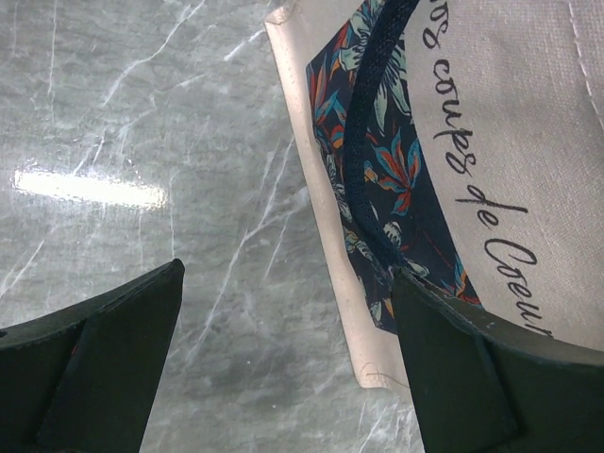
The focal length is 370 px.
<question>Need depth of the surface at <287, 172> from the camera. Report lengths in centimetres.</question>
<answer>32.3 cm.</answer>
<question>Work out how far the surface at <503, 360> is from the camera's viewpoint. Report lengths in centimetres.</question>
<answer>6.6 cm.</answer>
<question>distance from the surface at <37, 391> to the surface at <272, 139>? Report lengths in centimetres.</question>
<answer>27.4 cm.</answer>
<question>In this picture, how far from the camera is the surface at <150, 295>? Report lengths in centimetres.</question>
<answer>11.9 cm.</answer>
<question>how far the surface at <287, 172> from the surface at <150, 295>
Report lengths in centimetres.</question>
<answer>21.9 cm.</answer>
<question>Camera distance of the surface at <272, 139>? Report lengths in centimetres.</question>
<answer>31.9 cm.</answer>
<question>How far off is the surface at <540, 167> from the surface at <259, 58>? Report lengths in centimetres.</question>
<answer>25.7 cm.</answer>
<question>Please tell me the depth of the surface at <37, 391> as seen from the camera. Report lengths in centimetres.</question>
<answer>6.9 cm.</answer>
